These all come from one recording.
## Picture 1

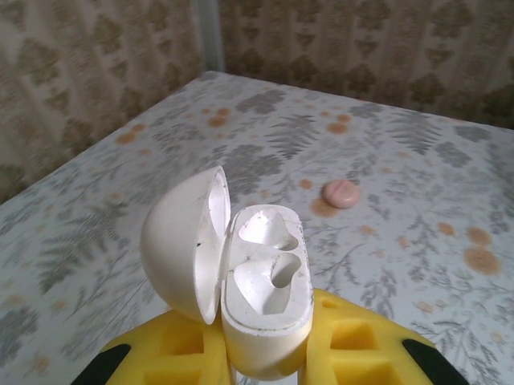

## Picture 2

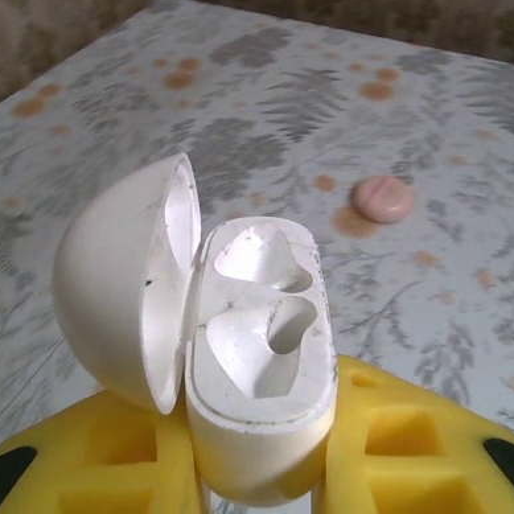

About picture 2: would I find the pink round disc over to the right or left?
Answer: Right.
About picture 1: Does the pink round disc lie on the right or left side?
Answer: Right.
